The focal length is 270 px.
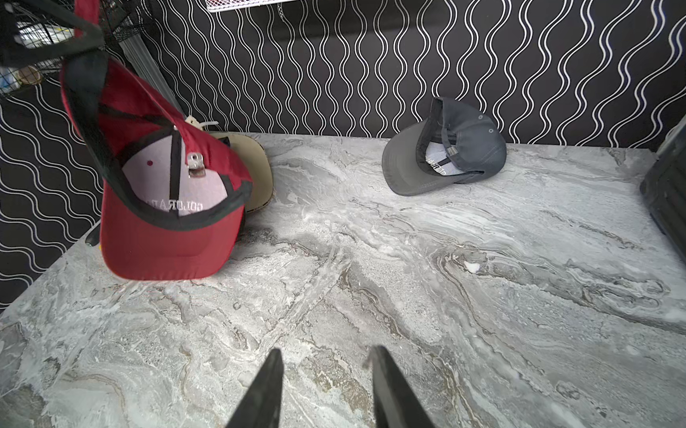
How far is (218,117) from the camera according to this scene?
2.667 feet

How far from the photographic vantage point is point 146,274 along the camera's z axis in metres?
0.394

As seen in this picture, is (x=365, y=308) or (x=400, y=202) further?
(x=400, y=202)

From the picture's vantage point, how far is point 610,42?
0.450 metres

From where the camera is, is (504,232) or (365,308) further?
(504,232)

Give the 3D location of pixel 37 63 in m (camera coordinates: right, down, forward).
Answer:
(-0.282, -0.130, 0.229)

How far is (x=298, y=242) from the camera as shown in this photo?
0.490 m

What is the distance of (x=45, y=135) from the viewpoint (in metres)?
0.555

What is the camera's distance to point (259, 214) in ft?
1.807

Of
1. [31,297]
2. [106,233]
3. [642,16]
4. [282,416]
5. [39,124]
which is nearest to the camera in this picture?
[282,416]

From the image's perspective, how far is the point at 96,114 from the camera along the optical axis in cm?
27.9

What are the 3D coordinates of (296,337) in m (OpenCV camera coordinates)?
(-0.068, 0.165, 0.381)

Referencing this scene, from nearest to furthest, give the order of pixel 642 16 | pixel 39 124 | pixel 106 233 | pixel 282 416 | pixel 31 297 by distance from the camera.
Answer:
pixel 282 416 < pixel 106 233 < pixel 642 16 < pixel 31 297 < pixel 39 124

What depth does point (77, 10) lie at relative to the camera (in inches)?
9.41

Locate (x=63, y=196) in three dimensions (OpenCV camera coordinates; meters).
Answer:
(-0.666, -0.039, 0.595)

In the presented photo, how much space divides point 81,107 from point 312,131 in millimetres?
528

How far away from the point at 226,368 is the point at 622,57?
0.768 m

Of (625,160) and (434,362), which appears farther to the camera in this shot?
(625,160)

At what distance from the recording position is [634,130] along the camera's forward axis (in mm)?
525

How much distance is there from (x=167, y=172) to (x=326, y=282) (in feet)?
0.919

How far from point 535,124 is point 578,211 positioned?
201mm

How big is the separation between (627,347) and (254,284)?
0.497 meters

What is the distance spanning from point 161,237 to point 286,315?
22.6 centimetres
